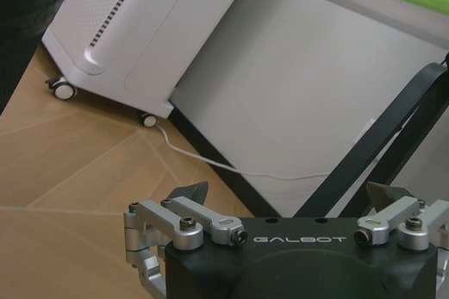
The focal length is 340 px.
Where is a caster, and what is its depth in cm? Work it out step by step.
Location: (64, 90)
Edge pixels: (52, 79), (70, 97)
Apparent size = √((70 − 52)² + (97 − 79)²) = 25 px
Physical size ≈ 6.3 cm
Distance = focal length × physical size ÷ apparent size = 340 × 6.3 ÷ 25 = 85.7 cm
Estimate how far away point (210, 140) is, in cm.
121.1
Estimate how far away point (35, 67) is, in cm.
96.9
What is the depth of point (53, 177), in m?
0.598
